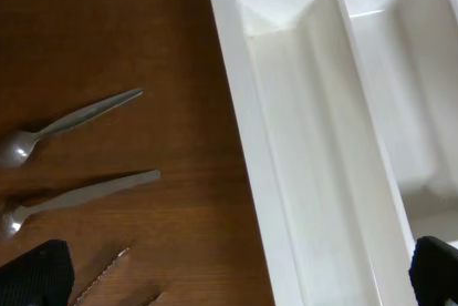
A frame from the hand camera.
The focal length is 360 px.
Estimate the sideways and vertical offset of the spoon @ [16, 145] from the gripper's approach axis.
Left by 178 millimetres, down by 60 millimetres.
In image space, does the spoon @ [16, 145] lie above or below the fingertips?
Above.
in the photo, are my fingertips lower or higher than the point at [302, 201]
Lower.
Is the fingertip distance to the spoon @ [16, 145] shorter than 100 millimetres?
No.
